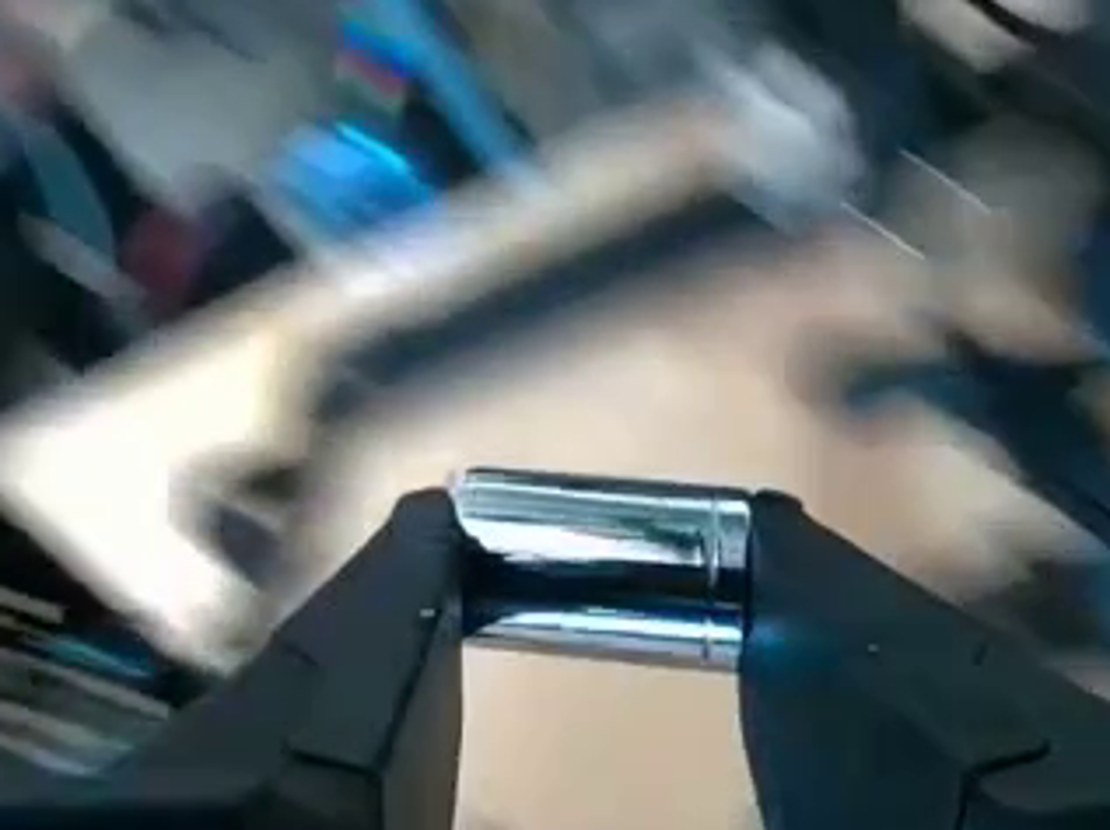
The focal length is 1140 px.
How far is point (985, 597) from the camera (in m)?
0.370
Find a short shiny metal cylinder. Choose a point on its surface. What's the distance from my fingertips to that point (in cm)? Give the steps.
Where the fingertips would meet: pixel (616, 550), depth ≈ 11.0 cm
Short shiny metal cylinder: pixel (611, 558), depth ≈ 9.6 cm
Forward = object depth - fingertip depth = 9.6 - 11.0 = -1.4 cm
Right of the fingertips ≈ -0.2 cm
Down from the fingertips ≈ -0.2 cm
Distance = √(forward² + right² + down²) = √((-1.4)² + (-0.2)² + (-0.2)²) = 1.4 cm
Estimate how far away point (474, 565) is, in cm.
9.7
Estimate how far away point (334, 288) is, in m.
0.822
